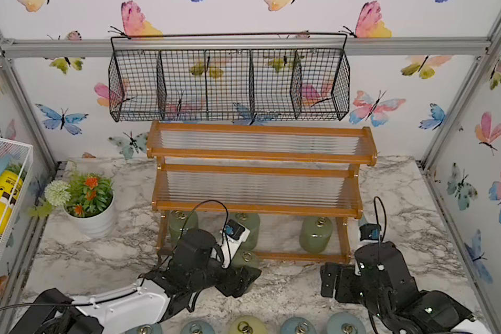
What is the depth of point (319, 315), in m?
0.928
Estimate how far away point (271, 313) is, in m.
0.930
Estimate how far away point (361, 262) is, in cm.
61.3
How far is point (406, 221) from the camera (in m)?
1.098
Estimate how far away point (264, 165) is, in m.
1.236
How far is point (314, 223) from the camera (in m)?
0.968
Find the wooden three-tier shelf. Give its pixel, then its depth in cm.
(293, 192), 116.5 cm
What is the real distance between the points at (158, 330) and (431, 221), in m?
0.794
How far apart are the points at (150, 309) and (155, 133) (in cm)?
41.8
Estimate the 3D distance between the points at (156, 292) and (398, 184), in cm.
86.8
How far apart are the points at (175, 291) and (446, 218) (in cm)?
89.8
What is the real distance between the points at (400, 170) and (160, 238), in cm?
76.2
